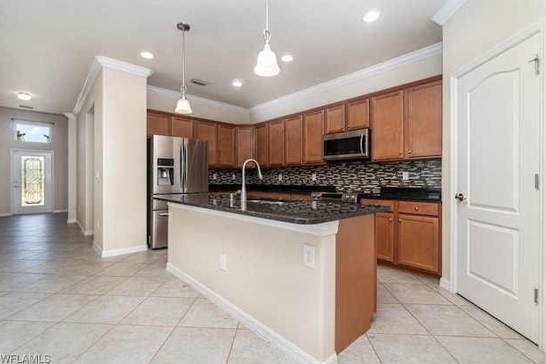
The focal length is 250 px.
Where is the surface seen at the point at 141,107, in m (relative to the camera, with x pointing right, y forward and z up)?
(-1.94, 3.72, 1.10)

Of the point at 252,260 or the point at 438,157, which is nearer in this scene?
the point at 252,260

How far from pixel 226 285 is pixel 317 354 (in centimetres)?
92

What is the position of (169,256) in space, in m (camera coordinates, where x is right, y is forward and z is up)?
(-1.20, 2.93, -0.87)

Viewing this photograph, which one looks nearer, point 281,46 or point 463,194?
point 463,194

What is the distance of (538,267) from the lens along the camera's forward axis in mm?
1649

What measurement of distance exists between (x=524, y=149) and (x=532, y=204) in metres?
0.38

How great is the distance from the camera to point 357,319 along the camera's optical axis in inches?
67.7

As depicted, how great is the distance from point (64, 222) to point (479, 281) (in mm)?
7862

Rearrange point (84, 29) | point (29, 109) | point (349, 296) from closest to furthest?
point (349, 296), point (84, 29), point (29, 109)

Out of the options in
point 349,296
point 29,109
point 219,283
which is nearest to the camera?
point 349,296

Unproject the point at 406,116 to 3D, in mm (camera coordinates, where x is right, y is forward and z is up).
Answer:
(1635, 3124, 800)

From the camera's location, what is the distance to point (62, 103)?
5.82 meters

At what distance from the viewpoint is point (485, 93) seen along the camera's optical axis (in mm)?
2070

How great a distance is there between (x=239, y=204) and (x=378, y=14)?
2.30 meters

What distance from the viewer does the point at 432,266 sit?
8.91ft

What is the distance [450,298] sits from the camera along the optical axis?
231 cm

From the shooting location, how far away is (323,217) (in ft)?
4.25

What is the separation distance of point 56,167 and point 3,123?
1.54m

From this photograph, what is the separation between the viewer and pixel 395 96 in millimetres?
3228

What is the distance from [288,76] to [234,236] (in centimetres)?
303

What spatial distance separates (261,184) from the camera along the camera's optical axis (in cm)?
573

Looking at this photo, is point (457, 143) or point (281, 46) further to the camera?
point (281, 46)
